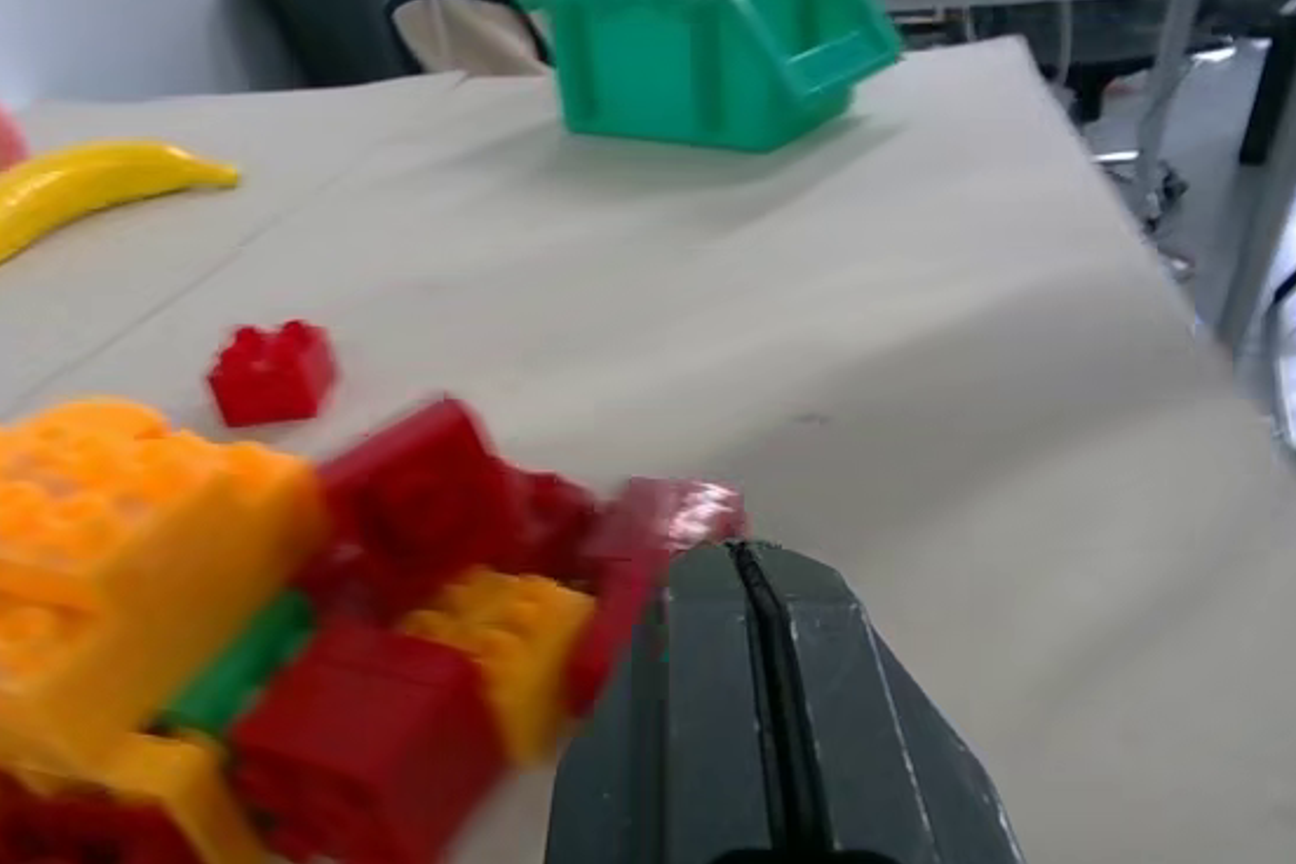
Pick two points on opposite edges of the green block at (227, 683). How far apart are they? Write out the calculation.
Physical span ≈ 3.3 cm
Edges: (185, 732), (304, 598)
Apparent span = sqrt((304 - 185)^2 + (732 - 598)^2) = 179 px
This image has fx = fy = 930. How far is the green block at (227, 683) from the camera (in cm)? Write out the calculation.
Depth = focal length * physical span / apparent span = 930 * 3.3 / 179 = 17.1 cm
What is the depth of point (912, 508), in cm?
23.5
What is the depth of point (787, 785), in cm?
6.2
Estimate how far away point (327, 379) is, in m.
0.312
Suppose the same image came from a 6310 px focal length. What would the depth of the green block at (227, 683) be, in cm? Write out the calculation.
Depth = focal length * physical span / apparent span = 6310 * 3.3 / 179 = 116.3 cm
